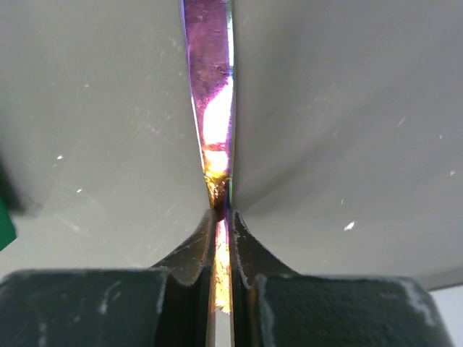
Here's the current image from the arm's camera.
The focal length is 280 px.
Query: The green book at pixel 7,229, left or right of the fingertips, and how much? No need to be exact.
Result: left 5 inches
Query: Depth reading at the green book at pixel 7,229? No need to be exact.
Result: 6 inches
